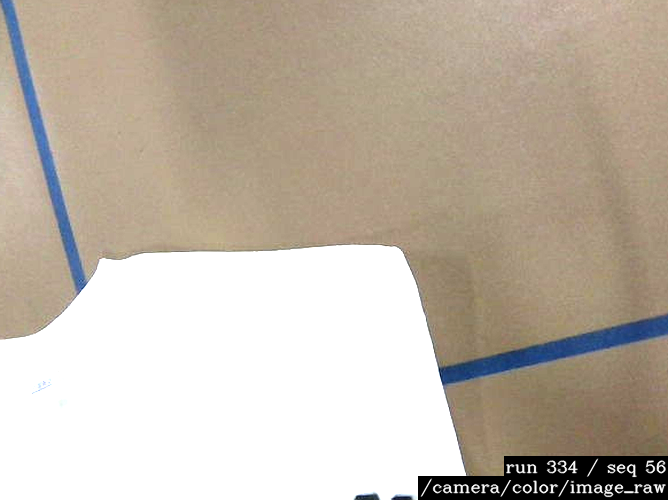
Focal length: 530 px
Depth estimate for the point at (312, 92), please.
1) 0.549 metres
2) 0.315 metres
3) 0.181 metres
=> 2) 0.315 metres
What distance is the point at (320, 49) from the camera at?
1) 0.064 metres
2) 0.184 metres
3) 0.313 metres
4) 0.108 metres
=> 3) 0.313 metres
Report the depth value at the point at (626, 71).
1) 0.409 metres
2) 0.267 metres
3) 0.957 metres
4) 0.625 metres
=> 2) 0.267 metres
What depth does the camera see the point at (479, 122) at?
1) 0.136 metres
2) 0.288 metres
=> 2) 0.288 metres
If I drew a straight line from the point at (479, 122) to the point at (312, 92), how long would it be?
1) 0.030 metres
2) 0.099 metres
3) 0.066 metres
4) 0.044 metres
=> 2) 0.099 metres
